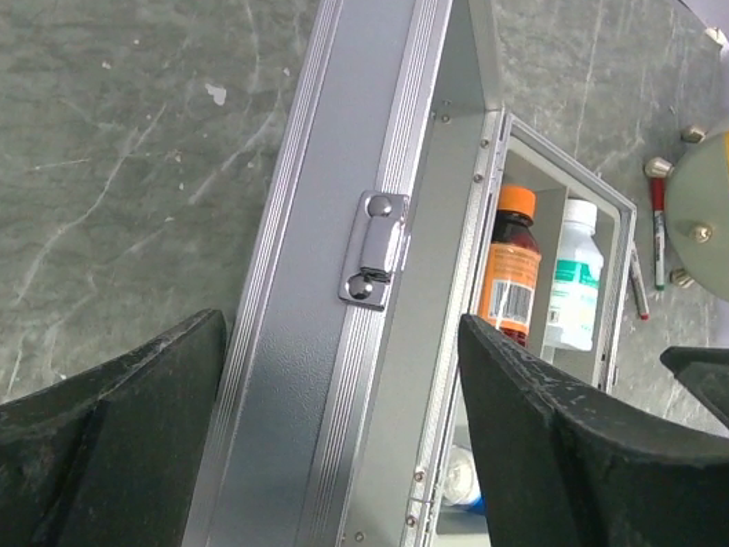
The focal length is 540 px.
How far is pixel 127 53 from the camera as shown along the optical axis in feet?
0.96

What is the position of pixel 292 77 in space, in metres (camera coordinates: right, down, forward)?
(-0.048, -0.131, 0.357)

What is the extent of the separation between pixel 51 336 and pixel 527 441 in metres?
0.27

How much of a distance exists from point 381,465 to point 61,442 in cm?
21.7

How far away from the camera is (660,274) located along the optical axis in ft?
2.21

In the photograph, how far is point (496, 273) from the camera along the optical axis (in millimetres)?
302

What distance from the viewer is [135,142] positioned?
29.7 centimetres

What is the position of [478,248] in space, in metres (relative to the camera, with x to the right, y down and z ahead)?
(0.062, -0.014, 0.293)

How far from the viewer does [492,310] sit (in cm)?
30.1

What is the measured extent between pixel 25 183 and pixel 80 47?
7.8cm

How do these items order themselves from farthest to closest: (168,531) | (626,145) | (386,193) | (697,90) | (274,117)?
(697,90), (626,145), (274,117), (386,193), (168,531)

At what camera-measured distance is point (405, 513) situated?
0.26 metres

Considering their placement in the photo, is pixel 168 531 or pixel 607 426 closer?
pixel 607 426

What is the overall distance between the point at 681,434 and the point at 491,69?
0.22m

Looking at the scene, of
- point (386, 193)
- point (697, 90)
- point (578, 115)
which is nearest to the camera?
point (386, 193)

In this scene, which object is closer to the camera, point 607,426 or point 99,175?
point 607,426

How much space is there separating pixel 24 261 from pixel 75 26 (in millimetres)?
125

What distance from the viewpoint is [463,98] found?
0.28 meters

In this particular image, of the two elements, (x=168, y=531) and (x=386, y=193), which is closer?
(x=168, y=531)

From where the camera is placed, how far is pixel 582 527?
64 millimetres

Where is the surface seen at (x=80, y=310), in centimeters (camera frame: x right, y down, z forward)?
(-14.9, 1.9, 28.2)

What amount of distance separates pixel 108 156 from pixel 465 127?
0.641 ft

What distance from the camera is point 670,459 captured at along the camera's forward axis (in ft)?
0.15
